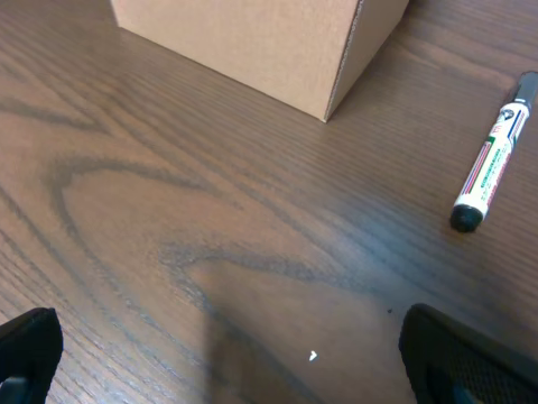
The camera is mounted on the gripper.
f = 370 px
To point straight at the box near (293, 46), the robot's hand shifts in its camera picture up.
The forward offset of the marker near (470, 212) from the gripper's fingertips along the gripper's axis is 101 mm.
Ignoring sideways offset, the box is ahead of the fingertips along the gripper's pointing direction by 155 mm.
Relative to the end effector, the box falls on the right.
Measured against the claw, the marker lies right.
